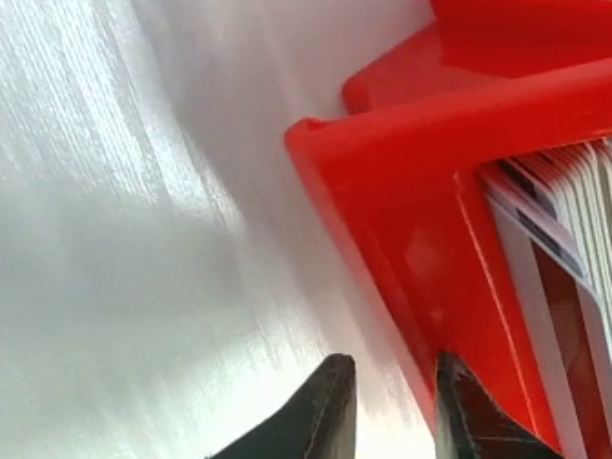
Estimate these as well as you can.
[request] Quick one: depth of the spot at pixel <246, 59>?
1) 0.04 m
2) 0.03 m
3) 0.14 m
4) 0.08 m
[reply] 3
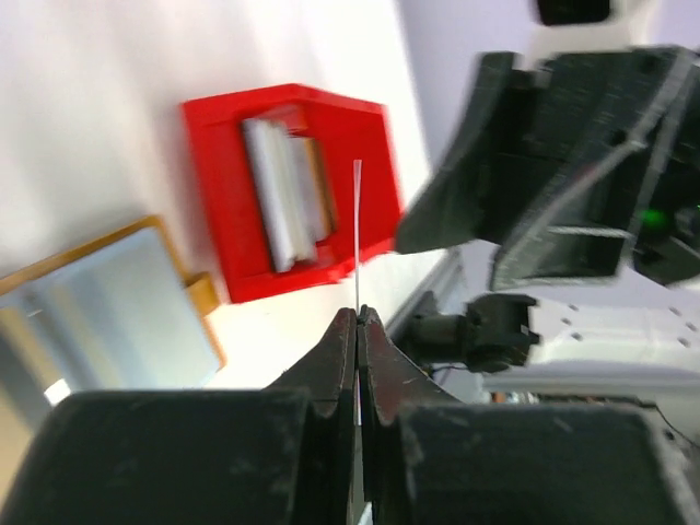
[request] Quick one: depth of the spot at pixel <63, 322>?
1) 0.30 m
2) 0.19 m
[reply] 2
